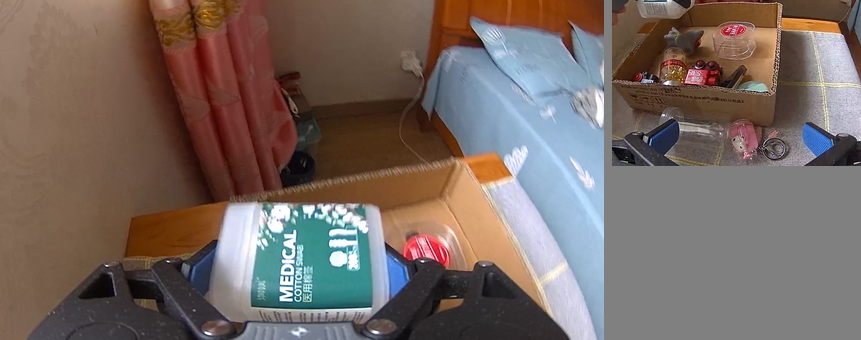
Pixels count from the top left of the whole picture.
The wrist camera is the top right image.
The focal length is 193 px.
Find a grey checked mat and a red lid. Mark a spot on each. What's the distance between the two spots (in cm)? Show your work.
Grey checked mat: pixel (820, 66), depth ~ 34.4 cm
Red lid: pixel (735, 40), depth ~ 33.2 cm
Difference in the image plane ~ 16.6 cm
Depth difference = 34.4 - 33.2 = 1.2 cm
Straight-line distance = sqrt(difference in the image plane**2 + depth difference**2) = sqrt(16.6**2 + 1.2**2) = 16.6 cm
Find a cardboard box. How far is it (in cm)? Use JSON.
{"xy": [702, 100], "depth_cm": 24.0}
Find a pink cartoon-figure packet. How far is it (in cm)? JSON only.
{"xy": [744, 138], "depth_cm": 23.6}
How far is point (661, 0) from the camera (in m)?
0.259
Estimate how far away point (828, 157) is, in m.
0.069
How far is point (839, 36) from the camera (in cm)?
40.1
